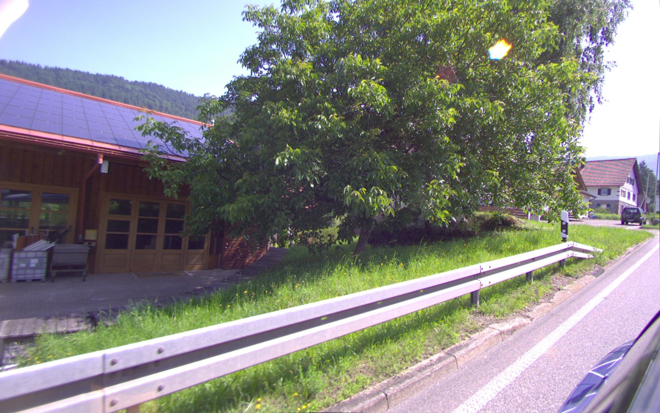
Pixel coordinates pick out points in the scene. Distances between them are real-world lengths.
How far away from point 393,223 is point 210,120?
5.38 meters

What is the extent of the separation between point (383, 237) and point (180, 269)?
10538mm

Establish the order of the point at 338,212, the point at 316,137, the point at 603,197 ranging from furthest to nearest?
the point at 603,197 > the point at 338,212 > the point at 316,137

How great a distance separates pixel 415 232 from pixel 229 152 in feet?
34.4

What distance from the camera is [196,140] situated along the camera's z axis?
30.1 feet

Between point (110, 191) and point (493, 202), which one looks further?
point (110, 191)

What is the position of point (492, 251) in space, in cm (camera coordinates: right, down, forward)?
(421, 118, 862)

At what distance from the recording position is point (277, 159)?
6189mm

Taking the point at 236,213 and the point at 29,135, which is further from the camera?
the point at 29,135

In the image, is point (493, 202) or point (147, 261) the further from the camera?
point (147, 261)

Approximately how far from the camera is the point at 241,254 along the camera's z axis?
1964 centimetres

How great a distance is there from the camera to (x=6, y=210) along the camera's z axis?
43.8 ft

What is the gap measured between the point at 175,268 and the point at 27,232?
20.2ft

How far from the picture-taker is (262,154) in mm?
8903

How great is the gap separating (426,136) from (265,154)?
412 centimetres

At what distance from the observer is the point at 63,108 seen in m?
15.2

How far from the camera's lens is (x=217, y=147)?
31.9ft

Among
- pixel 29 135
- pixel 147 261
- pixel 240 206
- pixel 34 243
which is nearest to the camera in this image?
pixel 240 206

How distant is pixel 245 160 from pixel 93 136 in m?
6.92

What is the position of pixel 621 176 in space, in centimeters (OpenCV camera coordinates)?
(5555, -478, 6401)

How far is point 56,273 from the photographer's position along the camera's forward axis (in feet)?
47.1

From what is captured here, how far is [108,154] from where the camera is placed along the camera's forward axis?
11.8 metres

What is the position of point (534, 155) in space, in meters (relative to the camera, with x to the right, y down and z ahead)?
(6.66, -1.43, 10.87)
